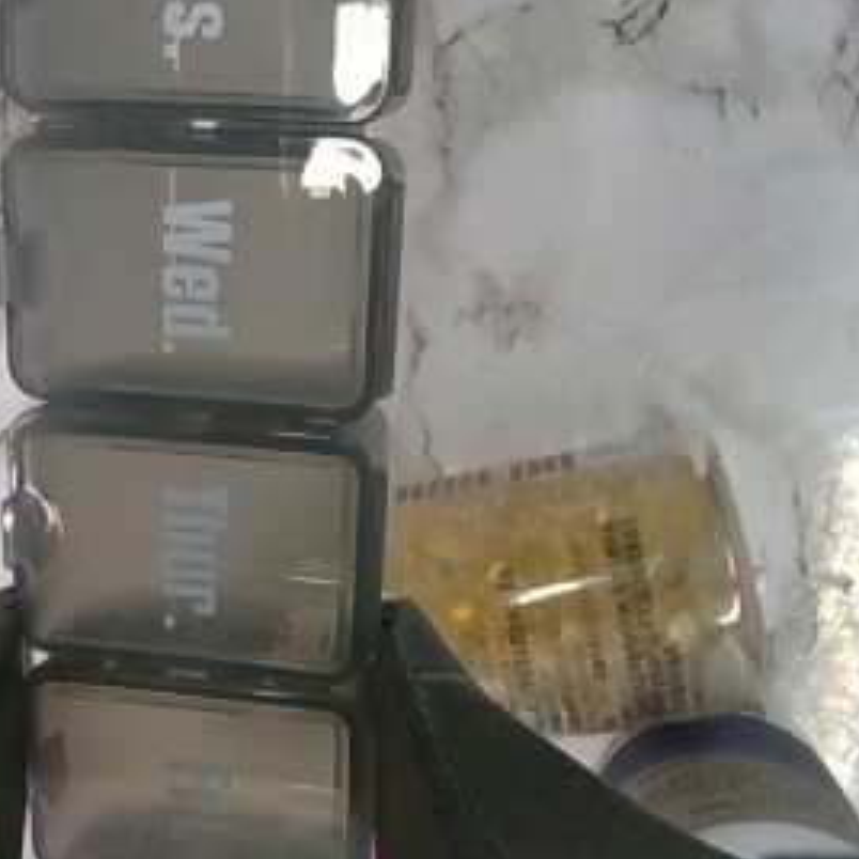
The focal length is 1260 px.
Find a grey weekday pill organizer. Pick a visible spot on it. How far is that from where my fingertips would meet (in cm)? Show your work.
Where the fingertips would meet: at (208, 629), depth ≈ 14.9 cm
Grey weekday pill organizer: at (177, 264), depth ≈ 12.2 cm
Ahead = object depth - fingertip depth = 12.2 - 14.9 = -2.7 cm
Right of the fingertips ≈ -0.2 cm
Down from the fingertips ≈ -3.9 cm
Distance = √(ahead² + right² + down²) = √((-2.7)² + (-0.2)² + (-3.9)²) = 4.7 cm
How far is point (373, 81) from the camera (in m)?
0.114
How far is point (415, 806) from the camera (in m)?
0.087
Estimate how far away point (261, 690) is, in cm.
13.3
